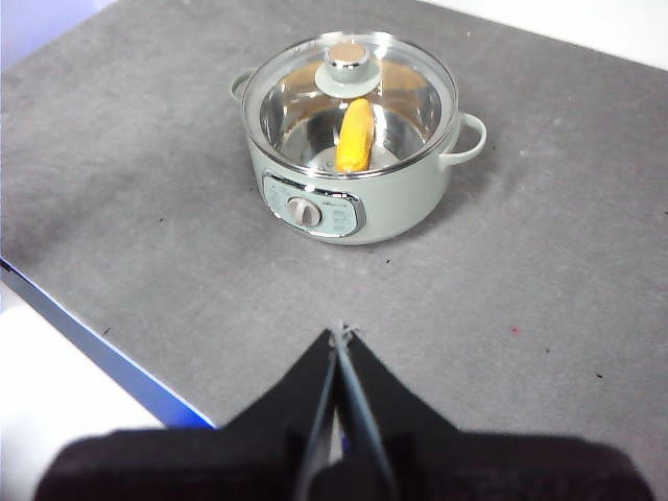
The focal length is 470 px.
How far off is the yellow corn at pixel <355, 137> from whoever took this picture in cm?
Approx. 54.5 cm.
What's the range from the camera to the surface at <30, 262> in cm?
Approx. 58.8 cm.
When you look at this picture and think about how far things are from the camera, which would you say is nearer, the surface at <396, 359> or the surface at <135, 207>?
The surface at <396, 359>.
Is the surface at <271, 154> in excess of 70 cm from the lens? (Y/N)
N.
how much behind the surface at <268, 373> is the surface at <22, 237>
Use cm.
Approx. 11.4 cm.
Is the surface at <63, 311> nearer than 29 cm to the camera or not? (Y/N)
N.
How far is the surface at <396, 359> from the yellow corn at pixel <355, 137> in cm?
Approx. 25.5 cm.
